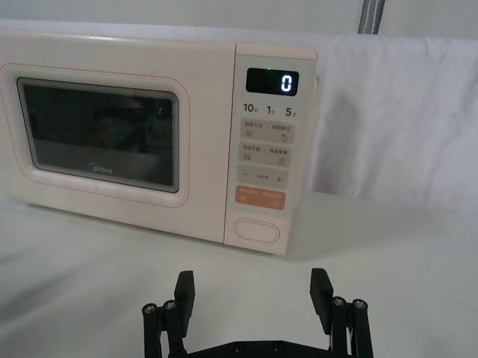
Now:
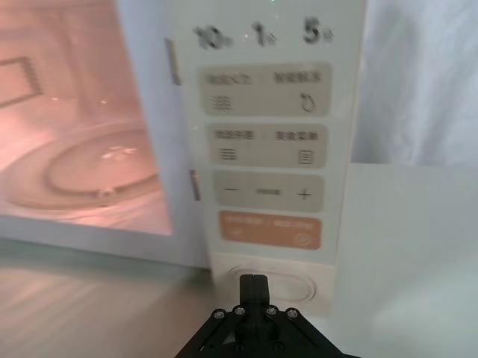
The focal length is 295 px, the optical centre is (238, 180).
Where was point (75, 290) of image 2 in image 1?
[131, 235]
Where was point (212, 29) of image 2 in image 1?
[251, 105]
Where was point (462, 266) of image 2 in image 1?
[364, 247]
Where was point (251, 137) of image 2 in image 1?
[259, 150]
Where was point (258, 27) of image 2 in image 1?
[269, 107]
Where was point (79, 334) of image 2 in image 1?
[140, 254]
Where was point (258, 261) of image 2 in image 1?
[252, 216]
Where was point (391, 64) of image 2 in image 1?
[343, 130]
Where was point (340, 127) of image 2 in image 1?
[296, 150]
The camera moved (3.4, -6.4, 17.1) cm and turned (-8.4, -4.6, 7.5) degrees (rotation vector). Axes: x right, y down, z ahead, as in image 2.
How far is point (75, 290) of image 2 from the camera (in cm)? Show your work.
In image 1: (131, 235)
Lens distortion: small
With the camera's turn undone = (131, 235) rotated by (8.4, 4.6, -7.5) degrees = (164, 202)
Shift in x = 164 - 75 = 89 px
Pixels from centre = 164 - 238 = -74 px
Depth = (focal length × move right - pixels from centre × move ahead) / shift = (295 × 3.4 - (-74) × 17.1) / 89 = (1003 - (-1265.4)) / 89 = 2268.4 / 89 = 25.5 cm
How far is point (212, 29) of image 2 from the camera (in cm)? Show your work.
In image 1: (251, 105)
Lens distortion: small
With the camera's turn undone = (251, 105) rotated by (8.4, 4.6, -7.5) degrees = (263, 54)
Shift in x = 263 - 212 = 51 px
Pixels from centre = 263 - 238 = 25 px
Depth = (focal length × move right - pixels from centre × move ahead) / shift = (295 × 3.4 - 25 × 17.1) / 51 = (1003 - 427.5) / 51 = 575.5 / 51 = 11.3 cm
